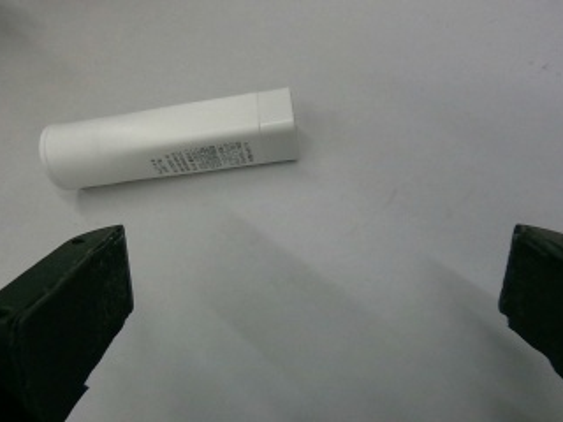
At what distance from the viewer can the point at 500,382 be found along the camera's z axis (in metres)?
0.10

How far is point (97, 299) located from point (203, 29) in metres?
0.15

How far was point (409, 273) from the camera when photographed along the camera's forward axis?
11.7 centimetres

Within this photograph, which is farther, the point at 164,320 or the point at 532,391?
the point at 164,320

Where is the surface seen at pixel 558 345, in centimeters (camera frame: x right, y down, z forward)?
(5.3, 2.6, 7.3)

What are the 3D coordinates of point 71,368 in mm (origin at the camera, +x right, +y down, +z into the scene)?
(-35, 27, 64)

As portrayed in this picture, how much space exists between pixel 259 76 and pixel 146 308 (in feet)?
0.34

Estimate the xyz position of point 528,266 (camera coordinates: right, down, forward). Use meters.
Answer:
(0.050, 0.011, 0.077)

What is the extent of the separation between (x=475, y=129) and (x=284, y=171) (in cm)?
7.1

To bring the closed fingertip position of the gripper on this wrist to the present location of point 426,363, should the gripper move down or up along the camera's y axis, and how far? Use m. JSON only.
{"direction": "down", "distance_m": 0.036}

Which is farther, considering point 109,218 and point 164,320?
point 109,218

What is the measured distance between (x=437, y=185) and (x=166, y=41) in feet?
0.46

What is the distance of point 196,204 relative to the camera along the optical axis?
13.9 cm

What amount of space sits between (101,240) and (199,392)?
0.06 m

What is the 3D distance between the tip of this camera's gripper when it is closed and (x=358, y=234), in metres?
0.02

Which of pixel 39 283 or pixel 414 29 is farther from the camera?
pixel 414 29

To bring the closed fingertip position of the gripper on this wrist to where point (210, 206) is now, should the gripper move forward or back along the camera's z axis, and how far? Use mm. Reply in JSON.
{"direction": "forward", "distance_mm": 25}

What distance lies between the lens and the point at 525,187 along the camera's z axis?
12.5 cm

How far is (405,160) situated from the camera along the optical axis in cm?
13.6

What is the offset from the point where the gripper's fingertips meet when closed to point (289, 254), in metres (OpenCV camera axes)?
(-0.006, 0.008, 0.013)

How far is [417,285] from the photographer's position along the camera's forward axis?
0.12 m

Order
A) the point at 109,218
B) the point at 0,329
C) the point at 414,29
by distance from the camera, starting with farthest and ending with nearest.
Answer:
the point at 414,29, the point at 109,218, the point at 0,329

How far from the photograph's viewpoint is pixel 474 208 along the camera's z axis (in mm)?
124

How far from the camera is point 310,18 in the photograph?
17.6 centimetres

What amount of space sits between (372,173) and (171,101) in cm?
9.1

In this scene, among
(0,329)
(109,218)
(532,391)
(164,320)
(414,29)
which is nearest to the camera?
(0,329)

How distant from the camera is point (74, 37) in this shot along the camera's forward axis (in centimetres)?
19.4
